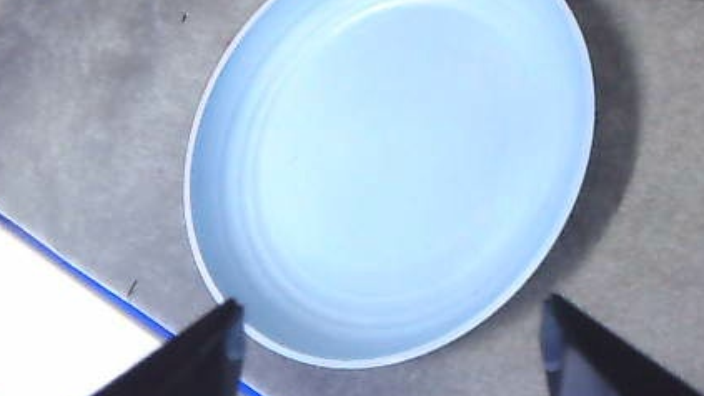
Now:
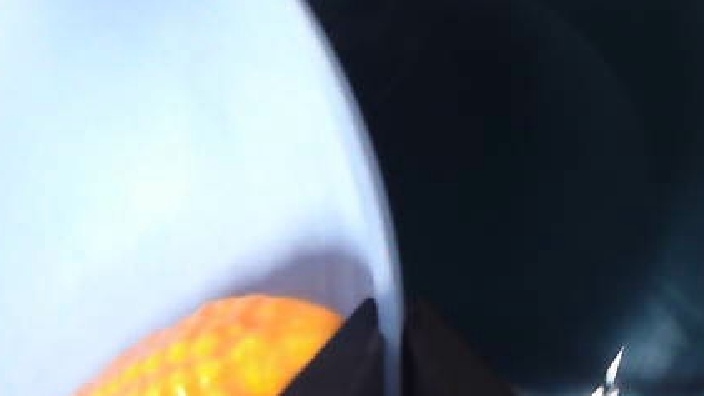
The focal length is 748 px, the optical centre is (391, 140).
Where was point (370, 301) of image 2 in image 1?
on the gripper
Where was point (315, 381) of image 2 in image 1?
on the gripper
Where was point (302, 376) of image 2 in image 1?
on the gripper
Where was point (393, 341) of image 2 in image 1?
on the gripper
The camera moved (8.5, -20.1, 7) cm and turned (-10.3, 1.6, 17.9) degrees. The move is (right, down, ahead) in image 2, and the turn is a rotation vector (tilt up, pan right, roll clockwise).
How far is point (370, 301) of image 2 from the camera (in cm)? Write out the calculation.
Match in image 1: it moves with the camera, so can't triangulate
Depth by eye ≈ 11.7 cm
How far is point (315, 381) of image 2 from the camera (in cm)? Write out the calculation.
Match in image 1: it moves with the camera, so can't triangulate
Depth by eye ≈ 9.1 cm
